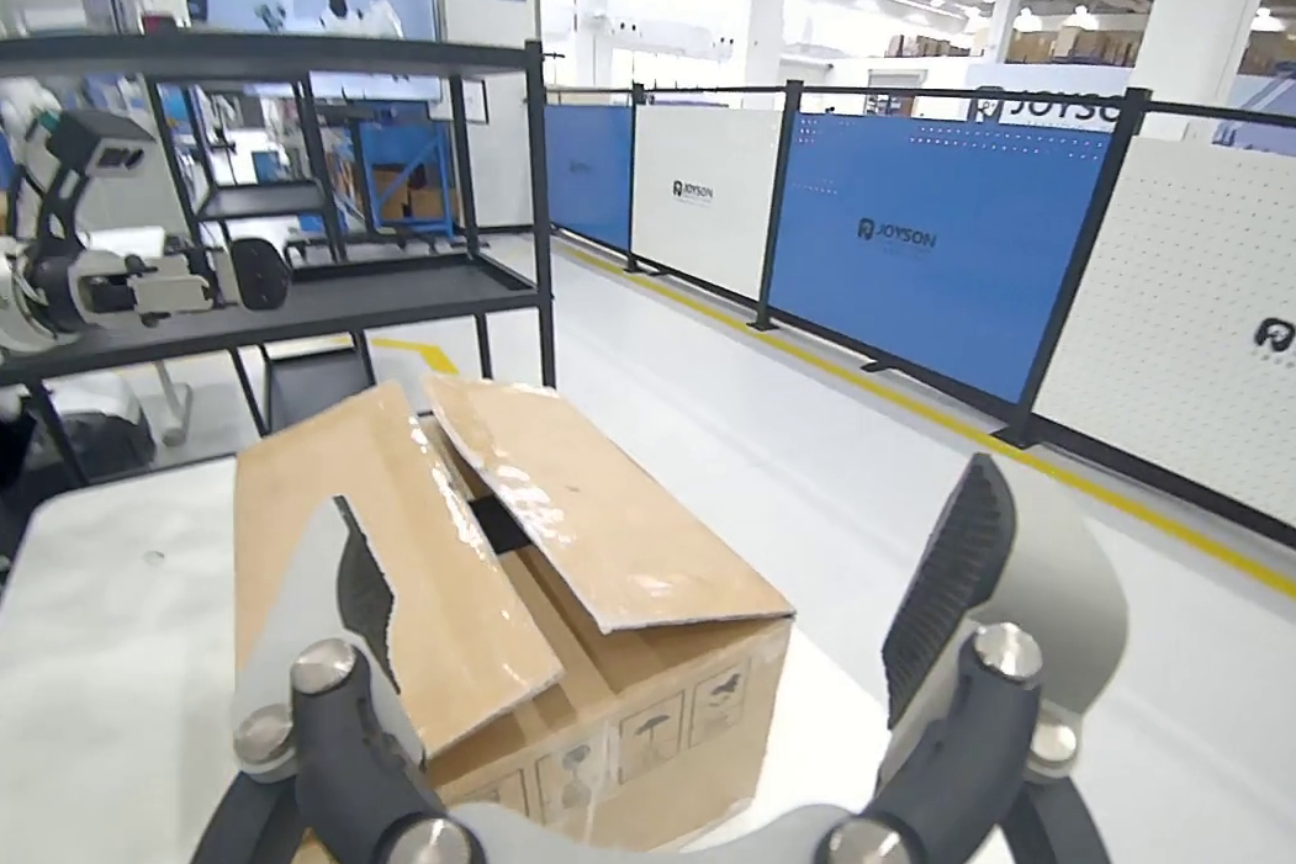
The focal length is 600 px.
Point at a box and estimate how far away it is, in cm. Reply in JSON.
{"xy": [578, 720], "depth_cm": 24.8}
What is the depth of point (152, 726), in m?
0.387
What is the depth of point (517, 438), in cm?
38.1
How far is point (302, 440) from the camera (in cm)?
38.6
